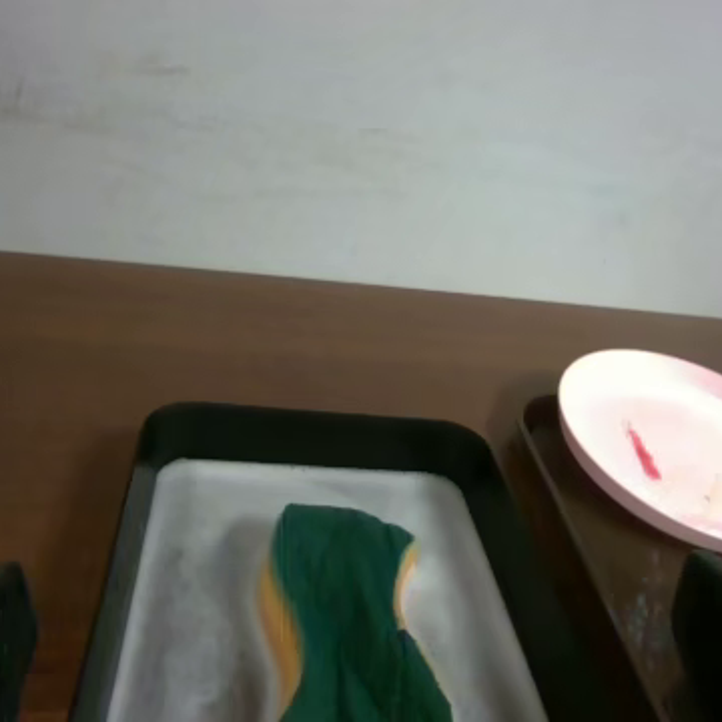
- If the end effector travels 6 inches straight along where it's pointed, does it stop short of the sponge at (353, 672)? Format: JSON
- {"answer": false}
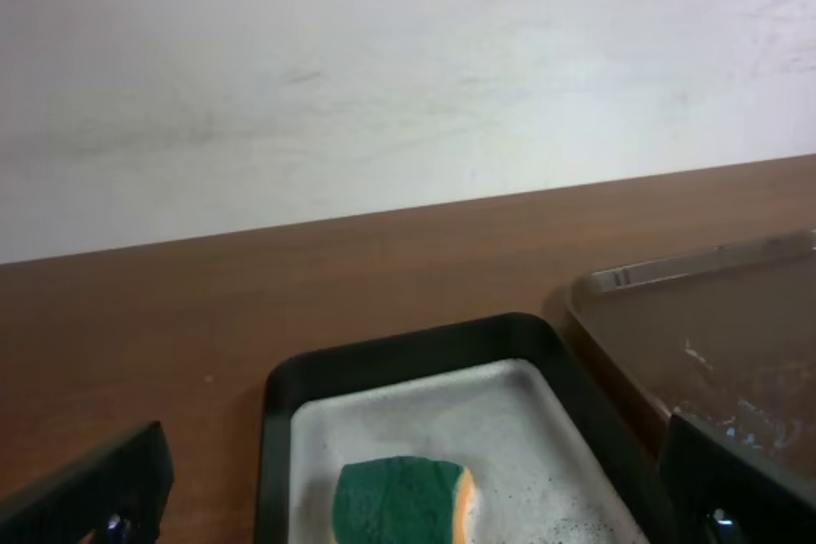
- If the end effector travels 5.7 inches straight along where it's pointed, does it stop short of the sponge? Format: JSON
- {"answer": false}
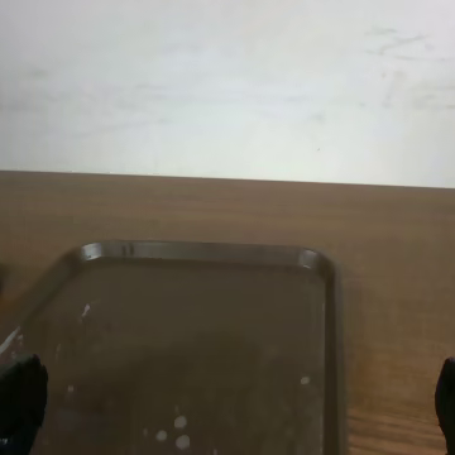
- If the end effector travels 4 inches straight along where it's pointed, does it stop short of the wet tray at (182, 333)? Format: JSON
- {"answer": true}
